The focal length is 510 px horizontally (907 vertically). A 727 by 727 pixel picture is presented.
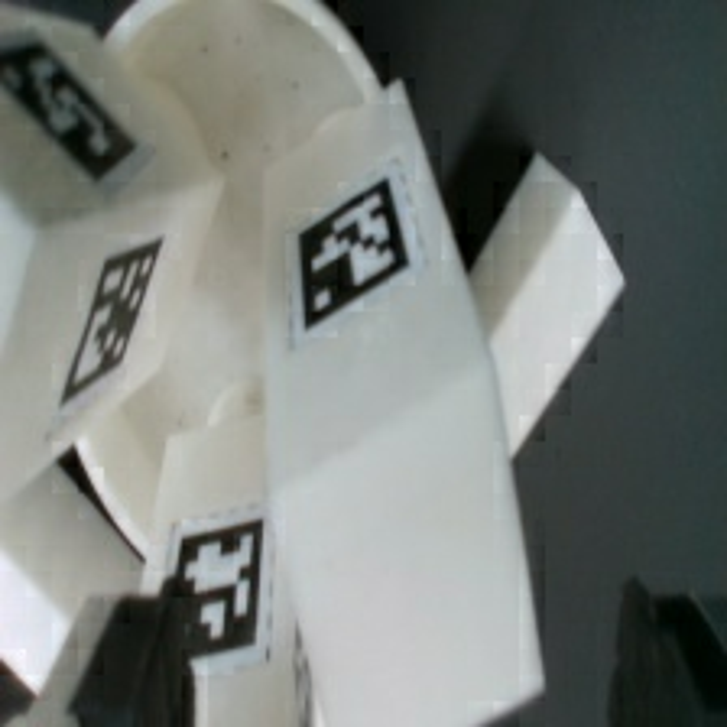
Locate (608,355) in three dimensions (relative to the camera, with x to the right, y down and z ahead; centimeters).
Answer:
(8.3, 0.0, 17.9)

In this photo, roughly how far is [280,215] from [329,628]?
0.180ft

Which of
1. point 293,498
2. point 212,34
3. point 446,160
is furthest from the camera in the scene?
point 446,160

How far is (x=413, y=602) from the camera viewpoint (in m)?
0.080

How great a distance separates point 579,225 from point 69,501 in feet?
0.548

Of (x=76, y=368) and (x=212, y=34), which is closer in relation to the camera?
(x=76, y=368)

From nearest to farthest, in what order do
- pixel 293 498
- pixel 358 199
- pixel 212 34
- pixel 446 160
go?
pixel 293 498 → pixel 358 199 → pixel 212 34 → pixel 446 160

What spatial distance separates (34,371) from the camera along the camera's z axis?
8.0cm

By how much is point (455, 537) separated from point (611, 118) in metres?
0.119

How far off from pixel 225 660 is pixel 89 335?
46mm

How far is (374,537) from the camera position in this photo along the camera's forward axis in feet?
0.253

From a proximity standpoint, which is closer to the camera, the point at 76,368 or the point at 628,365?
the point at 76,368

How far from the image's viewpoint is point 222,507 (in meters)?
0.129

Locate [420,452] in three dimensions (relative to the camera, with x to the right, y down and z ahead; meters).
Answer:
(0.008, 0.008, 0.075)

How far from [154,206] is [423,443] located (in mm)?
59

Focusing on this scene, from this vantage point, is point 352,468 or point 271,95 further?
point 271,95

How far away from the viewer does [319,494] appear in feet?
0.245

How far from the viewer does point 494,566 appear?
8.0 cm

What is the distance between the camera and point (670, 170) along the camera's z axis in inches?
6.53

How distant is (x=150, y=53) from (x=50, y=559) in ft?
0.308

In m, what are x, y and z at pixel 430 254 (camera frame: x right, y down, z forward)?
(0.011, -0.010, 0.089)

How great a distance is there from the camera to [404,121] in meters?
0.113

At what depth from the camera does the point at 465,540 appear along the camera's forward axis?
78mm
